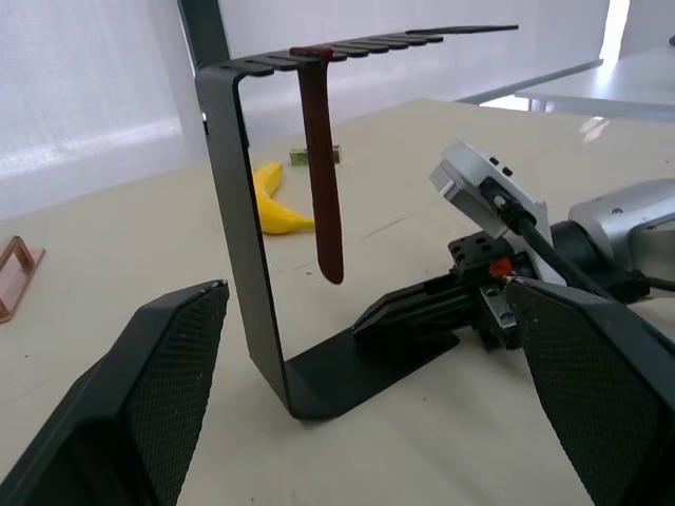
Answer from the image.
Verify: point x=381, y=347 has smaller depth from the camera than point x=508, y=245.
nope
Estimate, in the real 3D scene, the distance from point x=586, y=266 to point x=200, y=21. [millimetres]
The distance is about 756mm.
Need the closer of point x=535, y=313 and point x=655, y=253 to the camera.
Point x=535, y=313, I think.
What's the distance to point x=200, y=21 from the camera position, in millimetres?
Around 728mm.
